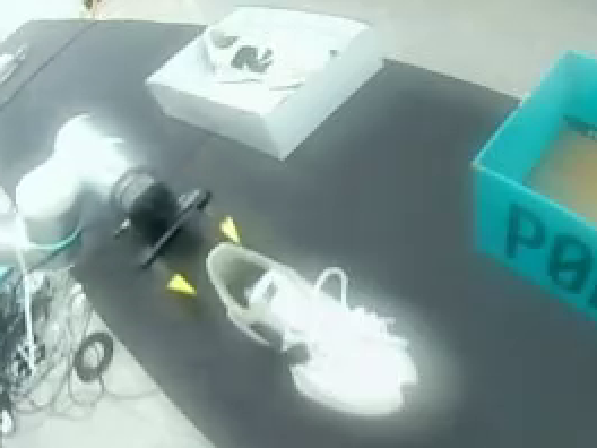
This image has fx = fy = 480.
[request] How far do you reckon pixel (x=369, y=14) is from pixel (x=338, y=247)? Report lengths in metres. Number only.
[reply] 2.277
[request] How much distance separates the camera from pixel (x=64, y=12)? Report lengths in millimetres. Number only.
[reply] 4239
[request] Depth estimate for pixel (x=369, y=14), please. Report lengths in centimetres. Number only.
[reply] 253.8
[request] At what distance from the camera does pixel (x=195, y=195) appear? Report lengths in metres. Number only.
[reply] 0.676
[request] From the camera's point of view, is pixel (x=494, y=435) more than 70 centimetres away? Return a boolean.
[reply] false
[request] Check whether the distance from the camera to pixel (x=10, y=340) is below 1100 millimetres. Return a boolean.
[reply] false
